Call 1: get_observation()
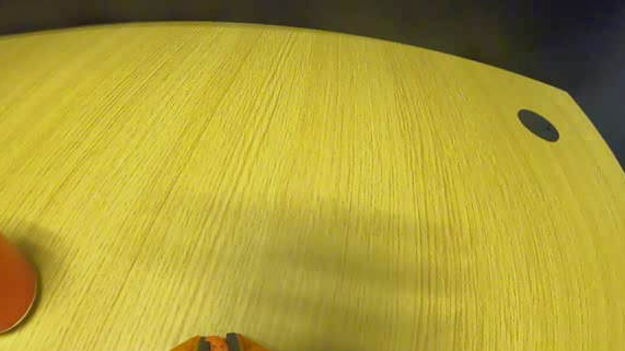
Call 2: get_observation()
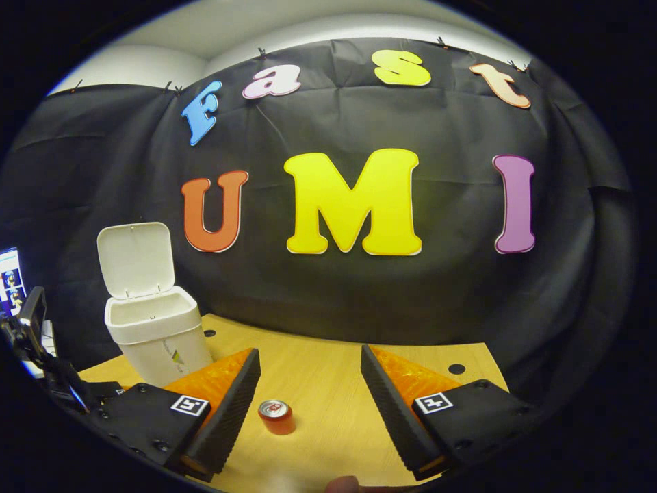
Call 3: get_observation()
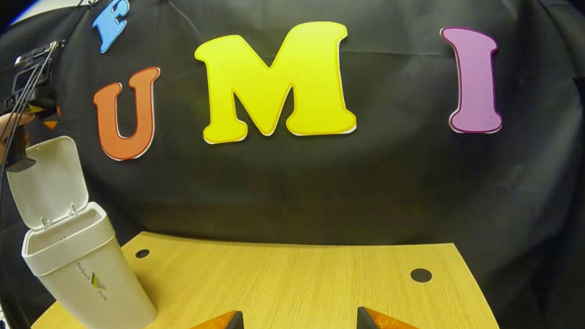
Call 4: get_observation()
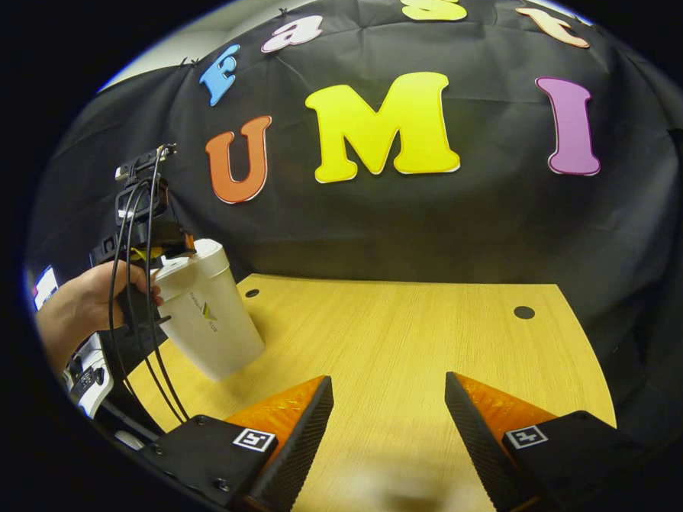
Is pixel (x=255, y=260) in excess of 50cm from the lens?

yes

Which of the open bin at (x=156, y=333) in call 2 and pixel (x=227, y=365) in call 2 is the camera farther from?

the open bin at (x=156, y=333) in call 2

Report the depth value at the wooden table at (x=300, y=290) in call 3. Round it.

47cm

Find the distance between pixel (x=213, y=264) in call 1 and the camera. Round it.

17cm

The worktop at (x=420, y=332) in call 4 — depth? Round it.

48cm

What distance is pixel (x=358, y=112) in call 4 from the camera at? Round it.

50cm

